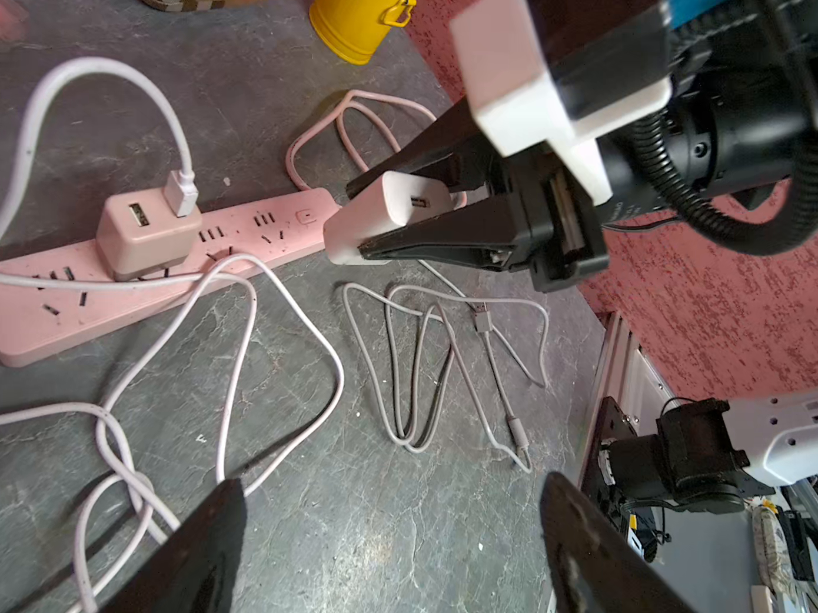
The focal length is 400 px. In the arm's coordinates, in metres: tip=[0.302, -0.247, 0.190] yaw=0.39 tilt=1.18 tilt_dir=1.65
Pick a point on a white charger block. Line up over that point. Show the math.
White charger block: pixel (402, 197)
Where the gripper would land: (191, 534)
Gap right in the image ≈ 0.022 m
Gap up in the image ≈ 0.122 m
Image right, in the arm's axes = (cos(yaw), sin(yaw)) = (cos(0.39), sin(0.39)) = (0.925, 0.380)
Image up, in the arm's axes = (-sin(yaw), cos(yaw)) = (-0.380, 0.925)
Move = gap right × image right + gap up × image up = 0.022 × (0.925, 0.380) + 0.122 × (-0.380, 0.925) = (-0.026, 0.121) m
Goal = tip + move = (0.302, -0.247) + (-0.026, 0.121) = (0.276, -0.126) m
Length of the move = √((-0.026)² + 0.121²) = 0.124 m
Already lined up (within 0.02 m)? 0.124 ≥ 0.02, so no
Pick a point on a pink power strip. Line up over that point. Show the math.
Pink power strip: pixel (37, 323)
Where the gripper would land: (191, 534)
Gap right in the image ≈ -0.099 m
Gap up in the image ≈ 0.075 m
Image right, in the arm's axes = (cos(yaw), sin(yaw)) = (cos(0.39), sin(0.39)) = (0.925, 0.380)
Image up, in the arm's axes = (-sin(yaw), cos(yaw)) = (-0.380, 0.925)
Move = gap right × image right + gap up × image up = -0.099 × (0.925, 0.380) + 0.075 × (-0.380, 0.925) = (-0.120, 0.032) m
Goal = tip + move = (0.302, -0.247) + (-0.120, 0.032) = (0.182, -0.215) m
Length of the move = √((-0.120)² + 0.032²) = 0.124 m
Already lined up (within 0.02 m)? 0.124 ≥ 0.02, so no
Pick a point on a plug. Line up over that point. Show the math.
Plug: pixel (146, 237)
Where the gripper would land: (191, 534)
Gap right in the image ≈ -0.070 m
Gap up in the image ≈ 0.109 m
Image right, in the arm's axes = (cos(yaw), sin(yaw)) = (cos(0.39), sin(0.39)) = (0.925, 0.380)
Image up, in the arm's axes = (-sin(yaw), cos(yaw)) = (-0.380, 0.925)
Move = gap right × image right + gap up × image up = -0.070 × (0.925, 0.380) + 0.109 × (-0.380, 0.925) = (-0.106, 0.074) m
Goal = tip + move = (0.302, -0.247) + (-0.106, 0.074) = (0.196, -0.173) m
Length of the move = √((-0.106)² + 0.074²) = 0.129 m
Already lined up (within 0.02 m)? 0.129 ≥ 0.02, so no
